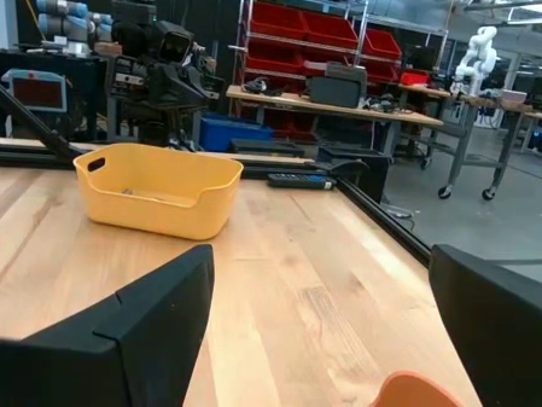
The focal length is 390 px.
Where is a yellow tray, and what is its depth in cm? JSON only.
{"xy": [158, 190], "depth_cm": 60.9}
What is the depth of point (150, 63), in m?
0.534
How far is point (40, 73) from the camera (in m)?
2.215
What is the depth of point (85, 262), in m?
0.416
